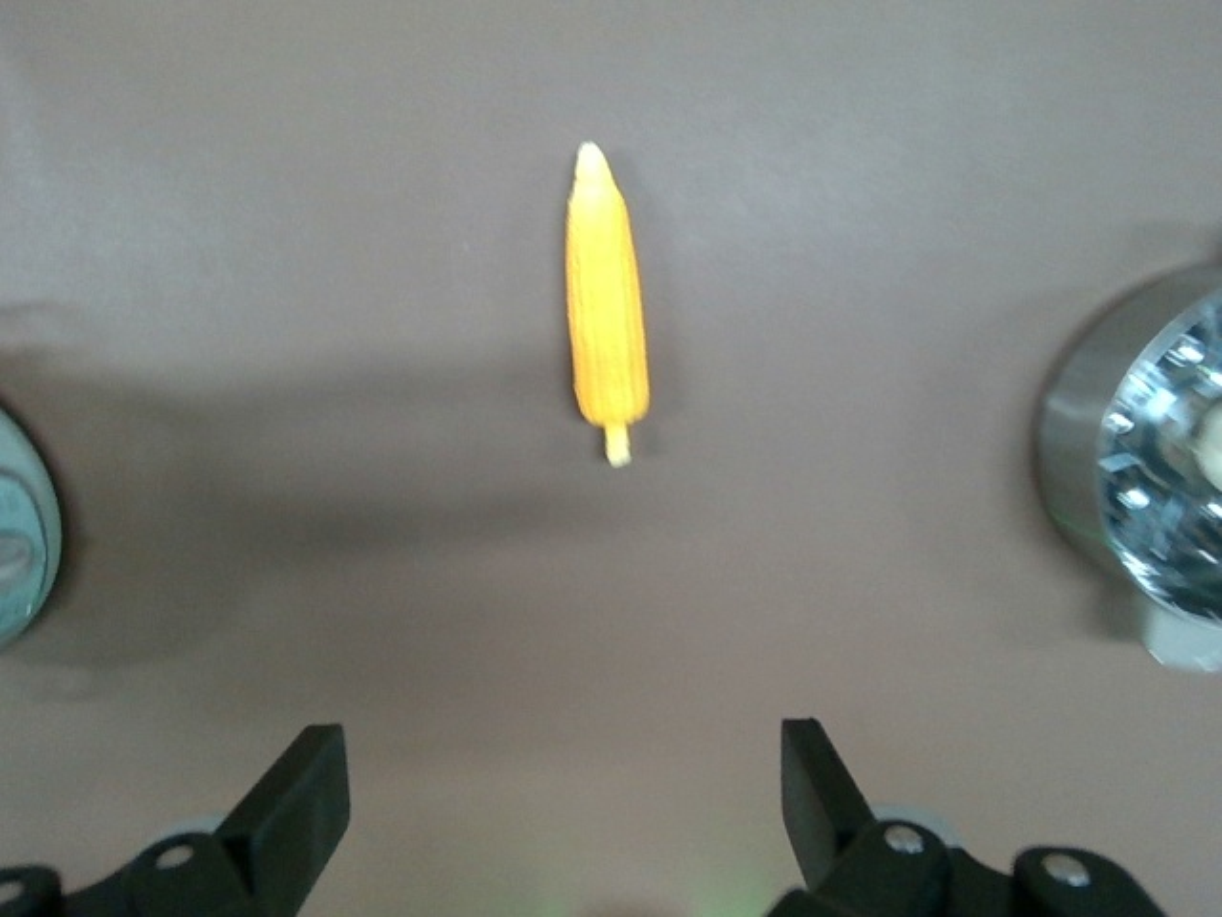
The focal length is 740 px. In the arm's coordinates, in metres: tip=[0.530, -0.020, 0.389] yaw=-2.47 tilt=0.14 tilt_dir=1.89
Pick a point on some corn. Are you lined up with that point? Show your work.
Corn: at (608, 304)
Where the gripper would land: (619, 422)
Gap right in the picture ≈ -0.007 m
Gap up in the picture ≈ 0.078 m
Picture right, in the arm's axes = (cos(yaw), sin(yaw)) = (cos(-2.47), sin(-2.47)) = (-0.783, -0.622)
Picture up, in the arm's axes = (-sin(yaw), cos(yaw)) = (0.622, -0.783)
Move = gap right × picture right + gap up × picture up = -0.007 × (-0.783, -0.622) + 0.078 × (0.622, -0.783) = (0.054, -0.057) m
Goal = tip + move = (0.530, -0.020) + (0.054, -0.057) = (0.584, -0.077) m
Length of the move = √(0.054² + (-0.057)²) = 0.079 m
Lined up (within 0.02 m)? 0.079 ≥ 0.02, so no
